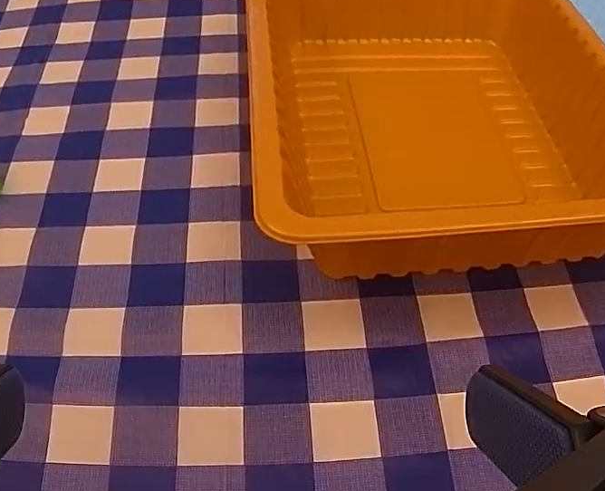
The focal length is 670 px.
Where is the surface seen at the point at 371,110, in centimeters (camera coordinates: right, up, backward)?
(4.5, 8.6, -42.6)

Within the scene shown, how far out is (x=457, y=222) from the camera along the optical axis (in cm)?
27.4

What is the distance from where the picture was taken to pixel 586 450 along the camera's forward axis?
0.263 feet

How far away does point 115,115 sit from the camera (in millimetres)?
419

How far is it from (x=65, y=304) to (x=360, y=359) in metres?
0.144

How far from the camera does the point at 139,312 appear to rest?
1.043ft

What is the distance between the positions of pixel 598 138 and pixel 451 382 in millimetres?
173

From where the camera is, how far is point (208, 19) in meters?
0.501

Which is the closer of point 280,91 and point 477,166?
point 280,91

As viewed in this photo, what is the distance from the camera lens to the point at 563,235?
1.003 ft

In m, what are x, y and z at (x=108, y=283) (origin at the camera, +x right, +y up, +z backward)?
(-0.096, -0.019, -0.329)

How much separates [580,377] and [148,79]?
330 millimetres

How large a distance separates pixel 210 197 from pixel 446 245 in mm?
139

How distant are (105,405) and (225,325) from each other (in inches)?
2.65

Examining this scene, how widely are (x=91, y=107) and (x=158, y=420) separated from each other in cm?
23.2

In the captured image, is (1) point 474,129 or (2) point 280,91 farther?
(1) point 474,129

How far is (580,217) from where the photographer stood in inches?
10.91

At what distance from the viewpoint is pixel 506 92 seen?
445 mm

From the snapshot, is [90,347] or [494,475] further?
[90,347]

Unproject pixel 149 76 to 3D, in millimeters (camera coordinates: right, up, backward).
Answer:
(-104, 116, -448)

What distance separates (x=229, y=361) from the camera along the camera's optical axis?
11.90 inches

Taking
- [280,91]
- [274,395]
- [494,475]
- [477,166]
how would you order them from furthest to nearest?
[477,166], [280,91], [274,395], [494,475]

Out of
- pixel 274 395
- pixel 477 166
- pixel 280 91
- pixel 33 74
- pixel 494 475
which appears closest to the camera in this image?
pixel 494 475
